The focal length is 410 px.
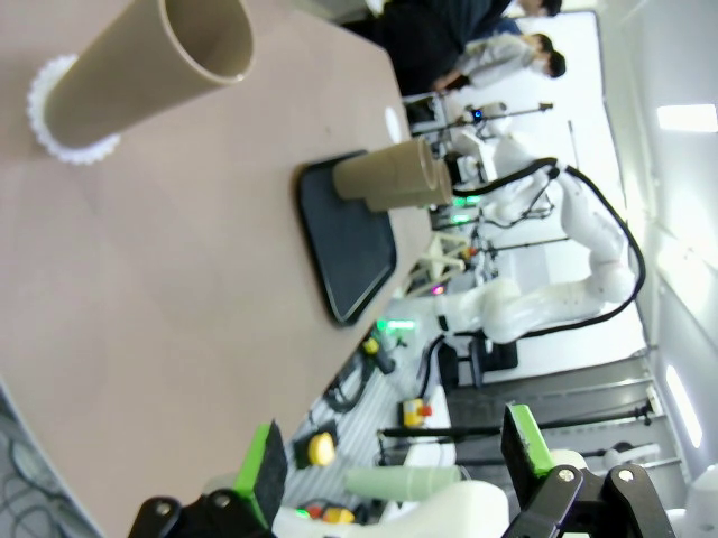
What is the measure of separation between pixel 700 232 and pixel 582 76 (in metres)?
1.839

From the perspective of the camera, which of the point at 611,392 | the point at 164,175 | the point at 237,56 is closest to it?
the point at 237,56

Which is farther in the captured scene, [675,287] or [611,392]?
[611,392]

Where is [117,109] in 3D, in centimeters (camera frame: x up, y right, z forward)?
(10.7, -15.6, 21.7)

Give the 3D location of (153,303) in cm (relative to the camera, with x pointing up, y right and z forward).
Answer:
(-2.4, -17.9, 32.6)

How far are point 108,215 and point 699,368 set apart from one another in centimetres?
449.7

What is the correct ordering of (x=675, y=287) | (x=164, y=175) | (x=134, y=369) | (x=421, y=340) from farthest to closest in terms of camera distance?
(x=675, y=287), (x=421, y=340), (x=164, y=175), (x=134, y=369)

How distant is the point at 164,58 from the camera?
0.590ft

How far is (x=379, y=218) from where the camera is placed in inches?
33.55

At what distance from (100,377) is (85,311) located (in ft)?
0.172

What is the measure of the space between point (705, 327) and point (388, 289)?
3718 millimetres

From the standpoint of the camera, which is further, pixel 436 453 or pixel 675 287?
pixel 675 287

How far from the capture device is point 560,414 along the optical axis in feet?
11.930

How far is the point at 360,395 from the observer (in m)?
1.006

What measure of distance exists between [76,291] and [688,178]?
411.0cm

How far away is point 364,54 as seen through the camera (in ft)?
2.970

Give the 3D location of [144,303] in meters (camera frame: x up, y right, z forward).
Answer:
(-0.024, -0.184, 0.318)

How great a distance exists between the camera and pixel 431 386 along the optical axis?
1.499m

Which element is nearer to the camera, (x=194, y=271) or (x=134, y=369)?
(x=134, y=369)

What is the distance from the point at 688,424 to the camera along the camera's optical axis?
2886 millimetres

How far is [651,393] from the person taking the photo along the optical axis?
3506 millimetres

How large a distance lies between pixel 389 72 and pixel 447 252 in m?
1.493

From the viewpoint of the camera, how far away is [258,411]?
43.8 cm
